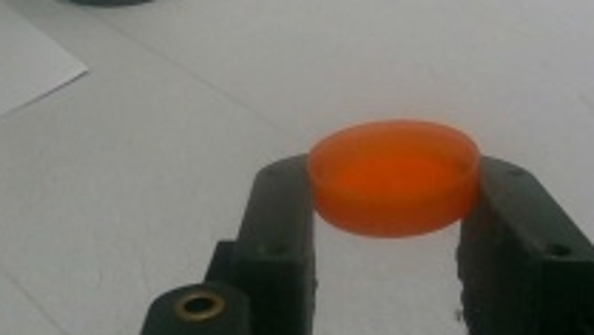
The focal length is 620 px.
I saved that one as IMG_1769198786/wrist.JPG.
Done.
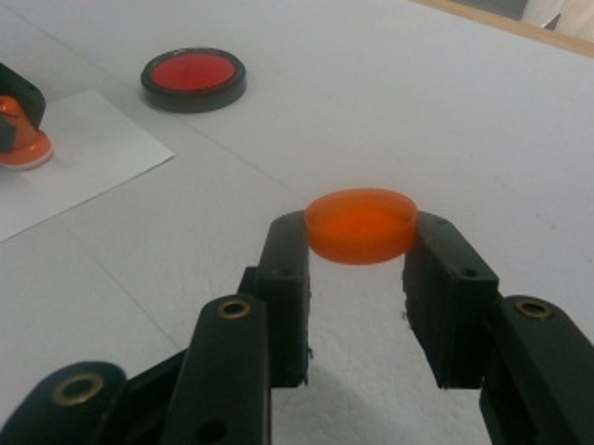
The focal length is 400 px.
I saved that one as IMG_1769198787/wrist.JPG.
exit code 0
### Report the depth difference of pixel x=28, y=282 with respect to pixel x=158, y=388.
0.107m

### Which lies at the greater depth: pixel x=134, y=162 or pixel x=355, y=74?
pixel x=355, y=74

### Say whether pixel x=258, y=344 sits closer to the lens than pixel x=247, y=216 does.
yep

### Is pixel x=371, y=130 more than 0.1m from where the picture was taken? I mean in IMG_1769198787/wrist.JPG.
yep

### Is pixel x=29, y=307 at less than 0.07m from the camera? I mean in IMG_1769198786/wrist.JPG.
nope

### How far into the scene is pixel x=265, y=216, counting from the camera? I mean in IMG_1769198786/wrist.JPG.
0.084m

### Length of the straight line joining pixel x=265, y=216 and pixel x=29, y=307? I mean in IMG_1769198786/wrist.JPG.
0.106m

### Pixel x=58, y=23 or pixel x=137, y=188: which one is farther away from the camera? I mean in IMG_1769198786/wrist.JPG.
pixel x=58, y=23

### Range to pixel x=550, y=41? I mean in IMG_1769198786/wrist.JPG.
0.244m

